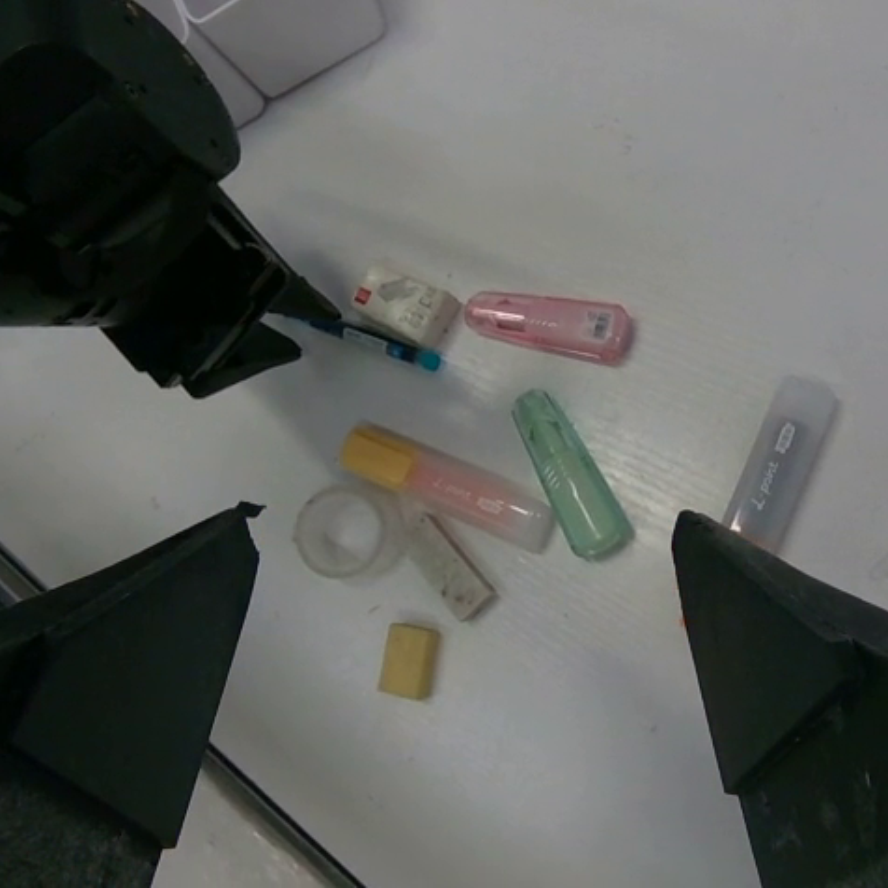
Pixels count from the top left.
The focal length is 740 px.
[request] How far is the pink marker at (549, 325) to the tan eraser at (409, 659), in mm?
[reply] 172
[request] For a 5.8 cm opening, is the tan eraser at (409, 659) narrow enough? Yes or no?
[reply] yes
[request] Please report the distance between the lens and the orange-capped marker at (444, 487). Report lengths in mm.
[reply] 357
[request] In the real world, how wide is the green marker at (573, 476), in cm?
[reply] 2.7
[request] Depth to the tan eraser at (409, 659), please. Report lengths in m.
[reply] 0.344
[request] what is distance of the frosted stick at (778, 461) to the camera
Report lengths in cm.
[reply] 30.1
